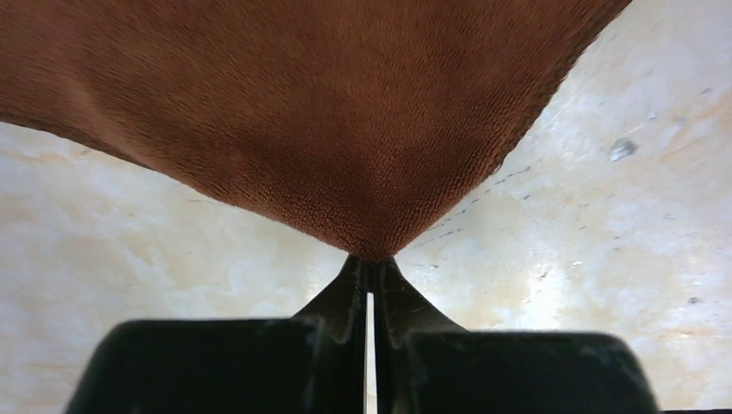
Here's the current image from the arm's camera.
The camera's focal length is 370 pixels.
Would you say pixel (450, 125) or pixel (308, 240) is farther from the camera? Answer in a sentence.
Pixel (308, 240) is further.

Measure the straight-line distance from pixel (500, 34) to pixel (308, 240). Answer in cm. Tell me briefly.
Somewhere around 10.6 cm.

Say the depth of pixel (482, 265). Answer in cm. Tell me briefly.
16.3 cm from the camera.

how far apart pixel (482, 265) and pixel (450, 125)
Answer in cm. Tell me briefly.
About 6.8 cm.

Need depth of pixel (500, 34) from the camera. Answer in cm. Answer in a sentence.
It's roughly 11.4 cm from the lens.

